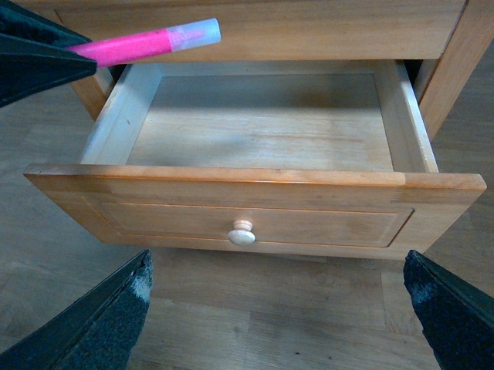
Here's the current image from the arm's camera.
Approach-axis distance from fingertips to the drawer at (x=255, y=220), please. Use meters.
0.156 m

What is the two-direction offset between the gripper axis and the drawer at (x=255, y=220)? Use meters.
left: 0.001 m, down: 0.098 m

